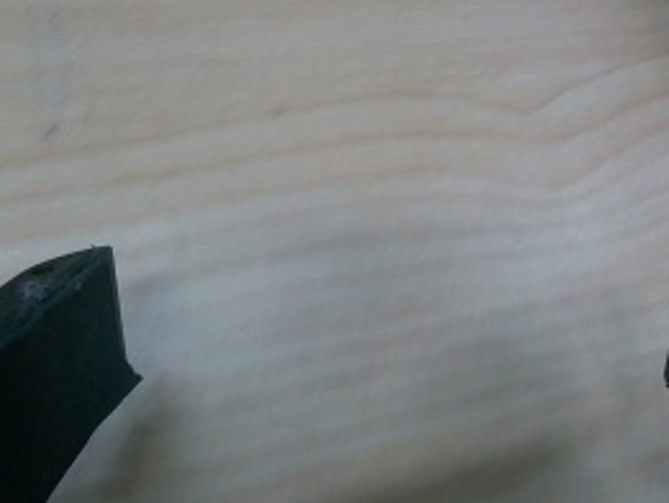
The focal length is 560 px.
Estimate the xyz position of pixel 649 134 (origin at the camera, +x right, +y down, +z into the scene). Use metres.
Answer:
(0.086, -0.032, 0.149)

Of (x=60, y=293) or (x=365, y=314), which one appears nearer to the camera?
(x=60, y=293)

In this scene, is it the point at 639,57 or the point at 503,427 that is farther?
the point at 639,57

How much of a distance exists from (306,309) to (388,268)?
0.067 ft

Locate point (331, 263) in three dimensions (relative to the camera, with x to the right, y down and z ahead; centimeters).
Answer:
(-0.1, 0.3, 12.3)

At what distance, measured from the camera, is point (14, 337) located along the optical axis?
0.209 feet

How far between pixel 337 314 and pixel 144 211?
0.049 m

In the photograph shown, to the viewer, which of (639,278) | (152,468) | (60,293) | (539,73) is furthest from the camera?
(539,73)

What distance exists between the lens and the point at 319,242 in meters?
0.125

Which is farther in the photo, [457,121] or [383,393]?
[457,121]

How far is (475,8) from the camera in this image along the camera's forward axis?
6.71 inches

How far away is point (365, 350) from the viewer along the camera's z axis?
0.113 m

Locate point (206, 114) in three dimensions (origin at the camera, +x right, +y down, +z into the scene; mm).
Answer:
(-32, -35, 141)

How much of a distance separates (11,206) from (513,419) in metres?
0.116

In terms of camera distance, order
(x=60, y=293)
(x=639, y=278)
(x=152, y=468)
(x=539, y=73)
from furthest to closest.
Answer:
(x=539, y=73) → (x=639, y=278) → (x=152, y=468) → (x=60, y=293)

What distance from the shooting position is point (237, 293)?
118mm

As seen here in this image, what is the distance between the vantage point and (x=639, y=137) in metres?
0.148

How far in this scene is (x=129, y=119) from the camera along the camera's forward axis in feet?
0.455

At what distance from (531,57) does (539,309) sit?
0.267 ft

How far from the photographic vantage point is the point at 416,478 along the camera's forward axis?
0.102 m

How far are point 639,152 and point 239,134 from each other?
105 millimetres

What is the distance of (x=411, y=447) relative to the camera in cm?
10.4

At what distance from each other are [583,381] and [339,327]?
51 millimetres
